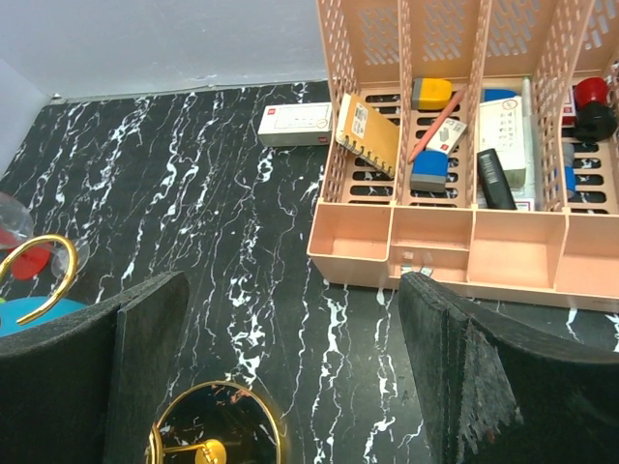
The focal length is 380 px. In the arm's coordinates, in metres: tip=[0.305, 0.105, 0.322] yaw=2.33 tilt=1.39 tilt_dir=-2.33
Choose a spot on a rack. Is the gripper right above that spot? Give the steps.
Rack: pixel (553, 256)
Spot straight below the gripper: (377, 381)
Offset right in the image ≈ 0.189 m
Offset up in the image ≈ 0.099 m
Image right, in the arm's axes = (cos(yaw), sin(yaw)) = (cos(2.33), sin(2.33)) = (-0.688, 0.725)
Image up, in the arm's axes = (-sin(yaw), cos(yaw)) = (-0.725, -0.688)
Move = offset right · image right + offset up · image up = 0.189 · (-0.688, 0.725) + 0.099 · (-0.725, -0.688) = (-0.202, 0.069) m
Goal = tip + move = (0.305, 0.105) + (-0.202, 0.069) = (0.103, 0.174) m
Length of the move = √((-0.202)² + 0.069²) = 0.213 m
Lined up (within 0.02 m)? 0.213 ≥ 0.02, so no
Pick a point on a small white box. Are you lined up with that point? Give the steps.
Small white box: pixel (300, 125)
Spot straight below the gripper: (377, 381)
Offset right in the image ≈ -0.072 m
Offset up in the image ≈ 0.348 m
Image right, in the arm's axes = (cos(yaw), sin(yaw)) = (cos(2.33), sin(2.33)) = (-0.688, 0.725)
Image up, in the arm's axes = (-sin(yaw), cos(yaw)) = (-0.725, -0.688)
Move = offset right · image right + offset up · image up = -0.072 · (-0.688, 0.725) + 0.348 · (-0.725, -0.688) = (-0.203, -0.292) m
Goal = tip + move = (0.305, 0.105) + (-0.203, -0.292) = (0.102, -0.187) m
Length of the move = √((-0.203)² + (-0.292)²) = 0.356 m
Lined up (within 0.02 m)? 0.356 ≥ 0.02, so no
